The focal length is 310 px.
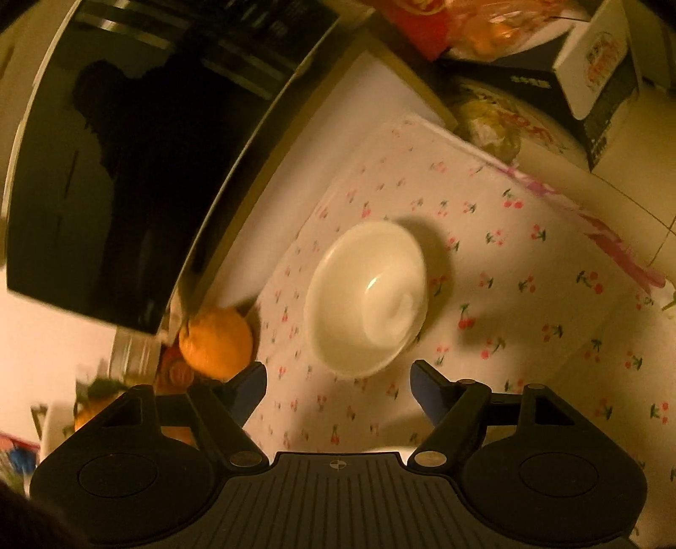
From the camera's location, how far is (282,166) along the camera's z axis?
0.348 meters

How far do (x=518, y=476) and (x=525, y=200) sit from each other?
186 millimetres

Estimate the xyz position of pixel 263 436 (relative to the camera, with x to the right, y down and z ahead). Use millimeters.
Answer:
(-90, 171, 334)

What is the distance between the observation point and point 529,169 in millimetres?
487

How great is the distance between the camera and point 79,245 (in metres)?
0.250

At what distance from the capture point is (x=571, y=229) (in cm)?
15.0

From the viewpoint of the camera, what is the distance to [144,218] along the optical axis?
0.271 metres

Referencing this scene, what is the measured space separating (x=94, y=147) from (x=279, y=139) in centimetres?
20.4

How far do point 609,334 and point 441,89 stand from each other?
0.558 meters

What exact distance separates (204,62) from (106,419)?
27.3 cm

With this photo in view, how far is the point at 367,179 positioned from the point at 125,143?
24.8cm

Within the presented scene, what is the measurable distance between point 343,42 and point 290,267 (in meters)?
0.283

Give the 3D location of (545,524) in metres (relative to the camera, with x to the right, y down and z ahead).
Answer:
(0.034, 0.039, 0.032)

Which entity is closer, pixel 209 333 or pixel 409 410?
pixel 409 410

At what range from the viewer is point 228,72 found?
214 mm

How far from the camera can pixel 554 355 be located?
5.70 inches

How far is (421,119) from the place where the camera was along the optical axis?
0.931 ft

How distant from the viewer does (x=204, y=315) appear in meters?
0.371

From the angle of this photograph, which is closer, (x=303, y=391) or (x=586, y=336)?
(x=586, y=336)

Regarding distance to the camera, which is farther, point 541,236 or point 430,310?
point 430,310

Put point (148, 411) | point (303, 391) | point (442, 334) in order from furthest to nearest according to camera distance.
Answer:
point (303, 391) > point (442, 334) > point (148, 411)

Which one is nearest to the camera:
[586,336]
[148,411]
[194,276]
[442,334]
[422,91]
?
[148,411]

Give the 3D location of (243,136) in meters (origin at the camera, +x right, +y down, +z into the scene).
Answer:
(-0.092, -0.148, 0.264)
